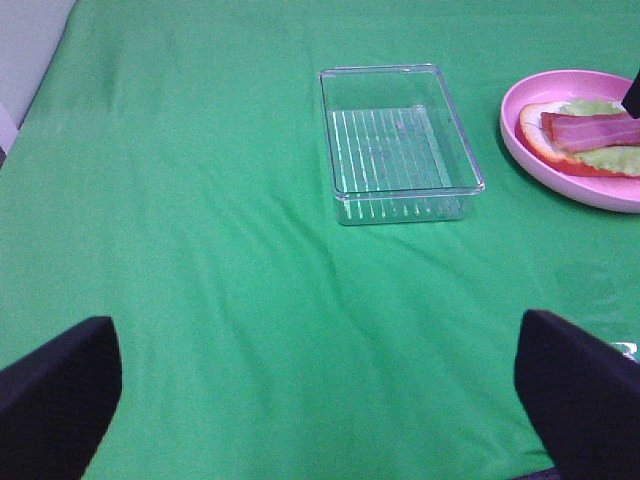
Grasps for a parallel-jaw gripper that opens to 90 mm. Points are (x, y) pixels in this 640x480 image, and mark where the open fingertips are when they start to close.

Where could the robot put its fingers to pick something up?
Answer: [[426, 142], [472, 138]]

